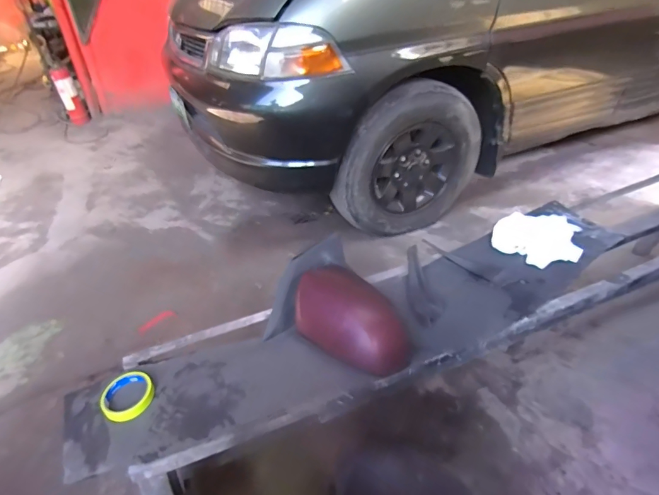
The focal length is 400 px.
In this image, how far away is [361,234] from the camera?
1.660 m

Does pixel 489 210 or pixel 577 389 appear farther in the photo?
pixel 489 210

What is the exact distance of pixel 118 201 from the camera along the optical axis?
6.410 feet

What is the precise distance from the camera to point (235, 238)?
181.0 centimetres

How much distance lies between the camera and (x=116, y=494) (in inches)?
35.37

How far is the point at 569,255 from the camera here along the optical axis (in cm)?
94.6

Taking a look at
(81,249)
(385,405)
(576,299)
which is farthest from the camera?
(81,249)

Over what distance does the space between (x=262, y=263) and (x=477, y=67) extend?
1.088 m

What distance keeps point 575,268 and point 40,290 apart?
1802mm

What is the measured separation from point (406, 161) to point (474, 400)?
89.1 centimetres

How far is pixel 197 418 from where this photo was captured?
0.666m

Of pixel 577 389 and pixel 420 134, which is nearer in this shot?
pixel 577 389

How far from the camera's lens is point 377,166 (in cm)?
152.8

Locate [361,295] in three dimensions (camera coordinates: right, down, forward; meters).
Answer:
(0.059, 0.092, 0.790)

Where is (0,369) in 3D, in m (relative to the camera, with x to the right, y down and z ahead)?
(-1.053, 0.389, 1.187)

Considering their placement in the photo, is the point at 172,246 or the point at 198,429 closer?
the point at 198,429

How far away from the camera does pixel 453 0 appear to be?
1987 millimetres

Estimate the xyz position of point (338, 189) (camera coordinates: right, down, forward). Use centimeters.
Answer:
(2.9, -21.8, 151.6)

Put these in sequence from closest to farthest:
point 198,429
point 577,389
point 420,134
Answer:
1. point 198,429
2. point 577,389
3. point 420,134

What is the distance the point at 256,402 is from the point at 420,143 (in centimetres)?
119.7

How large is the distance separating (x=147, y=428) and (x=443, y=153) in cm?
141.1

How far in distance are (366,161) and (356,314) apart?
2.769 feet

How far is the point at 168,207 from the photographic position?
1995 mm
